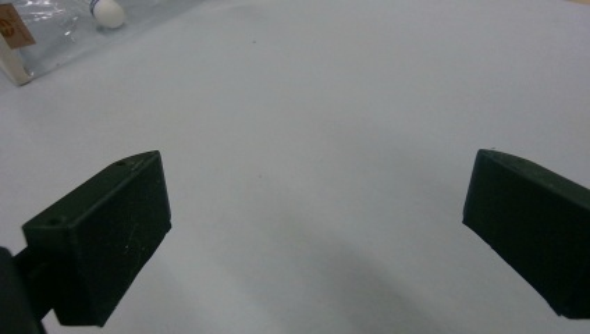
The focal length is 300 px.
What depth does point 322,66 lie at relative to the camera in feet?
0.791

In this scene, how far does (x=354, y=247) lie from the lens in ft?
0.495

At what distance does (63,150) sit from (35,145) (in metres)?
0.026

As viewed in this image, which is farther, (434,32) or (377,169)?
(434,32)

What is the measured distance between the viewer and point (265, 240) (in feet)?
0.515

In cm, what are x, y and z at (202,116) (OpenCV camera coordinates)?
(-6.6, -3.6, 21.7)

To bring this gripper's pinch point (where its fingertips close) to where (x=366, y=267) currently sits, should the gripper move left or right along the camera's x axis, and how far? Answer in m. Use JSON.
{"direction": "right", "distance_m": 0.026}

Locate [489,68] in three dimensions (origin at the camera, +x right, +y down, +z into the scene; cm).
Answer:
(14.4, -7.2, 22.2)

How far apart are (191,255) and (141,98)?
14.5 cm

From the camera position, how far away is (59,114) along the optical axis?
0.232m

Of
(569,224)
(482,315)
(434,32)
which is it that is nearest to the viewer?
(569,224)

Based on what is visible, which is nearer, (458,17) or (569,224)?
(569,224)

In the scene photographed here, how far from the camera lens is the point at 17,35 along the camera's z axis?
0.242 meters

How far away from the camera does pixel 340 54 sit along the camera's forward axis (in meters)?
0.247

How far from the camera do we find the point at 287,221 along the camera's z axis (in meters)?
0.162

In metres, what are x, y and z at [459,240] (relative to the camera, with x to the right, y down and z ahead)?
(0.081, 0.036, 0.148)

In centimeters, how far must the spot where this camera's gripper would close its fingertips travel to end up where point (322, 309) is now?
6.2

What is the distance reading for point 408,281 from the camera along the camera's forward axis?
13.8 centimetres

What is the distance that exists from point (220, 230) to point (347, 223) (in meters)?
0.068

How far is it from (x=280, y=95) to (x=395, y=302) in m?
0.155

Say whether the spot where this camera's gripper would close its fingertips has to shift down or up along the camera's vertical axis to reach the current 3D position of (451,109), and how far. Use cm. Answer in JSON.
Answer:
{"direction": "up", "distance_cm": 4.5}

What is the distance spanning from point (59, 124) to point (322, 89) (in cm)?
19.9

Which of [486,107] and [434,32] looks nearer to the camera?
[486,107]

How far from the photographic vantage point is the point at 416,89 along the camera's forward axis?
0.705 ft

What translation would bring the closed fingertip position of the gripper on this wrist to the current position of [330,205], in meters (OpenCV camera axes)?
(0.011, 0.015, 0.054)

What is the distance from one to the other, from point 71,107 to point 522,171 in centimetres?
28.7

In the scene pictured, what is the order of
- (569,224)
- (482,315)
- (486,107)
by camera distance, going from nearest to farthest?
(569,224) < (482,315) < (486,107)
